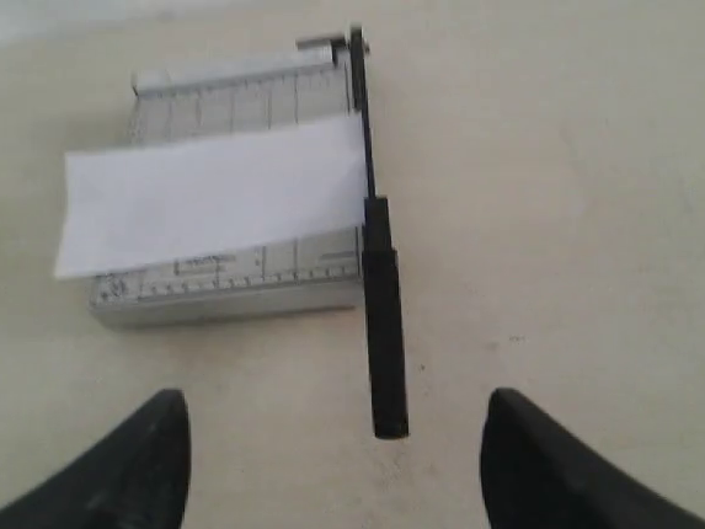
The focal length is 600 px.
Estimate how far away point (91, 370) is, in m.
0.40
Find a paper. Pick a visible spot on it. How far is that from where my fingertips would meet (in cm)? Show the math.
Where the fingertips would meet: pixel (337, 430), depth ≈ 12.0 cm
Paper: pixel (198, 197), depth ≈ 42.1 cm
Ahead = object depth − fingertip depth = 42.1 − 12.0 = 30.1 cm
Right of the fingertips ≈ -9.8 cm
Down from the fingertips ≈ -8.2 cm
Total distance = √(ahead² + right² + down²) = √(30.1² + (-9.8)² + (-8.2)²) = 32.7 cm
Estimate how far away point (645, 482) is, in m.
0.32
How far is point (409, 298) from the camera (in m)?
0.40
